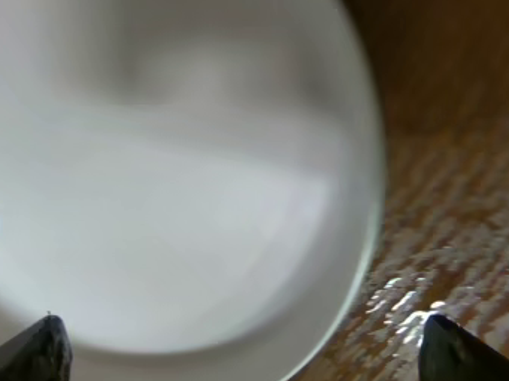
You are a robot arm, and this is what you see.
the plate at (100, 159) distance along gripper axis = 0.088 m
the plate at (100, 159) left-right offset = left by 0.049 m
